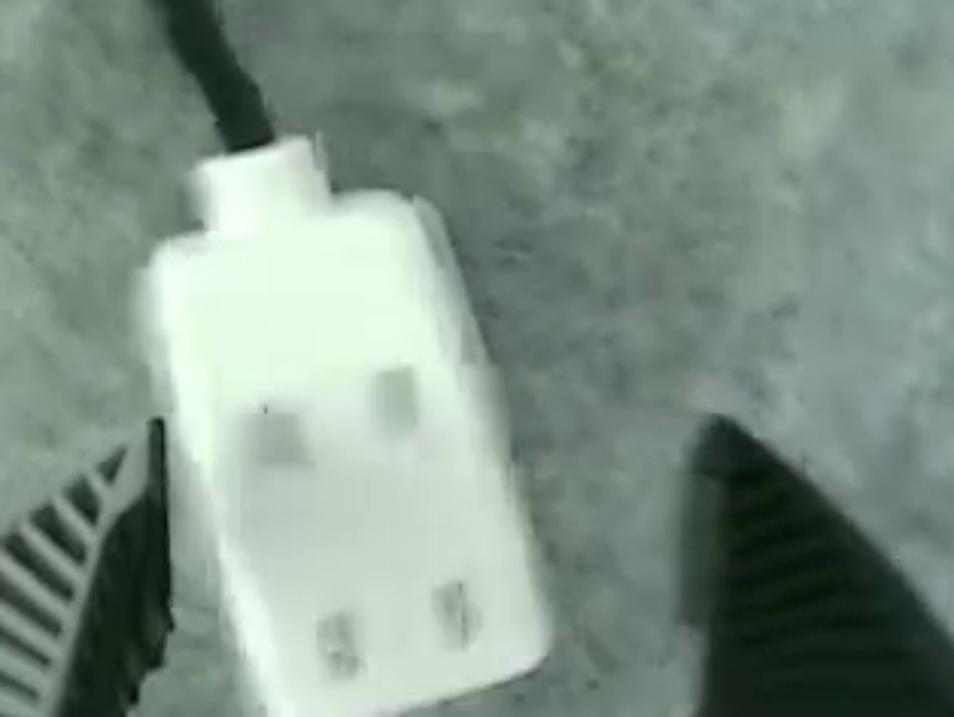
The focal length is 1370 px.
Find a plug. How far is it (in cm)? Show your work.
Position in the image: (347, 493)
Edge pixels: (260, 151), (400, 711)
Span in pixels = √((400 − 260)² + (711 − 151)²) = 577 px
Real span ≈ 5.4 cm
Distance from the camera = focal length × real span / span in pixels = 1370 × 5.4 / 577 = 12.8 cm
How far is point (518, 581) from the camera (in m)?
0.129
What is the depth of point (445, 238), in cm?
15.0
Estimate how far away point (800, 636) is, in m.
0.097
